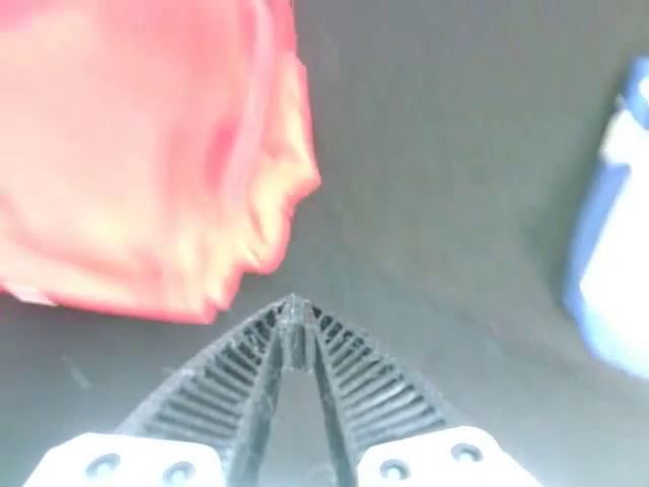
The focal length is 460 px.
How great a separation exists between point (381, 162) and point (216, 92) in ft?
0.298

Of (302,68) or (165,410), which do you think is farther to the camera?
(302,68)

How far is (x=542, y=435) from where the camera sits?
23.4 cm

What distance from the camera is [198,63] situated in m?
0.231

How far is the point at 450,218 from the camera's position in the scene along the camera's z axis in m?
0.238

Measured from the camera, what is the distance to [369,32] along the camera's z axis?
241mm

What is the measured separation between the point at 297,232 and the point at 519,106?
136 millimetres

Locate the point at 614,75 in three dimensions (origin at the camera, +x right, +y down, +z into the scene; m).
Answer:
(0.152, -0.091, 0.248)

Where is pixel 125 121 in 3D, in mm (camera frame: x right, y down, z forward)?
(-102, -60, 225)

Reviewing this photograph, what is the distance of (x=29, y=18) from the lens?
0.224m

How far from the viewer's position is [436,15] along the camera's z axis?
243 millimetres

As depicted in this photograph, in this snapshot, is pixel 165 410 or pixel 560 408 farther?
pixel 560 408

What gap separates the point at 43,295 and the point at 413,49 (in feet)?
0.730

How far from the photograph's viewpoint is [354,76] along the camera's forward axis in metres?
0.239

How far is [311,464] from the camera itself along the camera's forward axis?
0.226 metres

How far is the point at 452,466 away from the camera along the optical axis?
7.5 centimetres

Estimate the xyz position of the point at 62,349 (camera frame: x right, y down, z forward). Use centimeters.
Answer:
(-13.1, 5.1, 22.2)

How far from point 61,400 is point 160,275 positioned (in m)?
0.076

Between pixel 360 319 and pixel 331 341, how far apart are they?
12.4 cm

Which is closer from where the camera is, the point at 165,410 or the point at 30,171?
the point at 165,410
